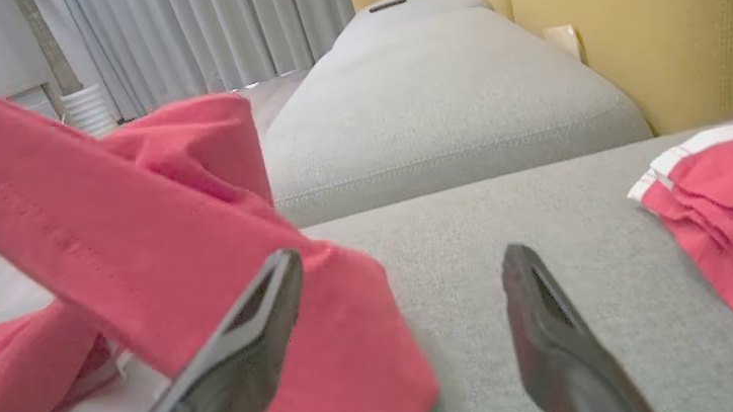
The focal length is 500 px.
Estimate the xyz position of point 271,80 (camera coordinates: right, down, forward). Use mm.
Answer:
(-688, -917, 3735)

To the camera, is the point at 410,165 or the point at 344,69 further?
the point at 344,69

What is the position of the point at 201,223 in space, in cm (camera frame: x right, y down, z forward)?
(-5.8, 0.6, 18.0)

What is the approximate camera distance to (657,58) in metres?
0.56

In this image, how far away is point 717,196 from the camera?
21.5cm

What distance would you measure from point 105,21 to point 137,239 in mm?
4194

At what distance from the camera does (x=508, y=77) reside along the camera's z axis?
0.69 m

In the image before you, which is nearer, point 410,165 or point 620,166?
point 620,166

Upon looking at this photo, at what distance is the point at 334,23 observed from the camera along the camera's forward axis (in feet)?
11.93

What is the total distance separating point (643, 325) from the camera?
0.21 meters

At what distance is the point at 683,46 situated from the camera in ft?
1.65

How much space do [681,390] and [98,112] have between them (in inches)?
144.20

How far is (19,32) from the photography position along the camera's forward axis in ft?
10.55

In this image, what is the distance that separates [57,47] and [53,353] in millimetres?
3585

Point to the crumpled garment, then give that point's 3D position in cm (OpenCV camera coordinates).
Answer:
[101, 203], at (-8.8, -0.1, 17.1)

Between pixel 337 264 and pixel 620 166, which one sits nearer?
pixel 337 264

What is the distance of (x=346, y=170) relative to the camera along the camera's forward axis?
0.61 m

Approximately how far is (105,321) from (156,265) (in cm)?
2.3
